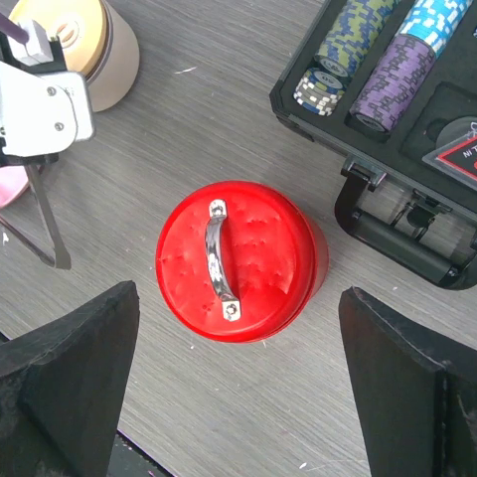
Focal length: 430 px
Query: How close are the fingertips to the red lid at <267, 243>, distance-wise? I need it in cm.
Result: 12.0
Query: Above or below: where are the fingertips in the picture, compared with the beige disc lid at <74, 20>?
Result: below
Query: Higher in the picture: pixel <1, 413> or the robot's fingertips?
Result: the robot's fingertips
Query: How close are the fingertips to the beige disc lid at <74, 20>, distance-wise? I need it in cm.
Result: 38.6
